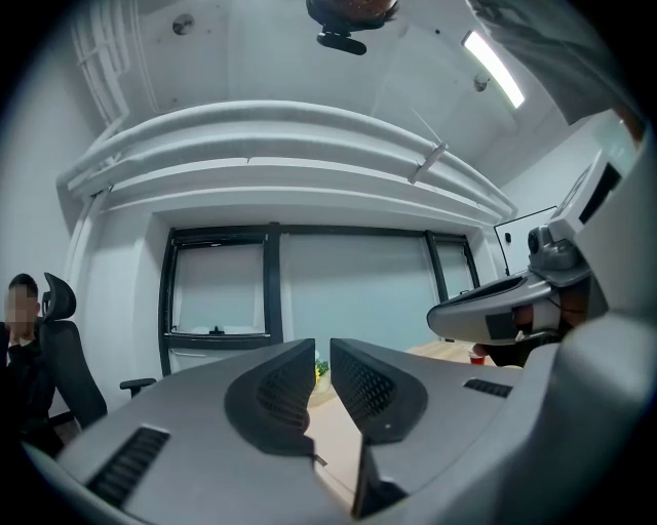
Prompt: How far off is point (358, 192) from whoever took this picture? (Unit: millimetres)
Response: Approximately 1151 millimetres.

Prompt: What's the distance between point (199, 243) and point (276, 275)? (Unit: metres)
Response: Approximately 0.670 metres.

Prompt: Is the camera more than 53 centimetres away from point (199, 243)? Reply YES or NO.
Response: YES.

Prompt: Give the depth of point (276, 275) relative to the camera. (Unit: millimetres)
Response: Approximately 1076 millimetres.

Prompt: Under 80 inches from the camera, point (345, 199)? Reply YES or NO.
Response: YES.

